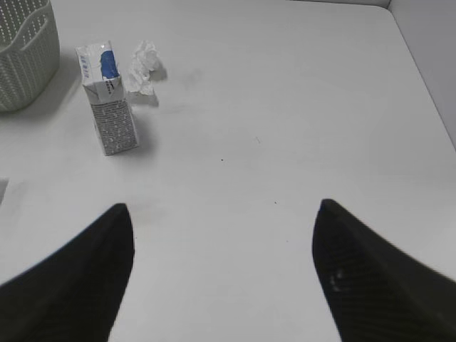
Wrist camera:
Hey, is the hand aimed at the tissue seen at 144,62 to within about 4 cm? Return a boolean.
False
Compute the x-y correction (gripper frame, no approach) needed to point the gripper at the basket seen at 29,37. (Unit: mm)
Move 225 mm left and 31 mm up.
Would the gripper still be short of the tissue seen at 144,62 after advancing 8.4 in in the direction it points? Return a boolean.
True
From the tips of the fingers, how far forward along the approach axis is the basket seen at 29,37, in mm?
343 mm from the fingertips.
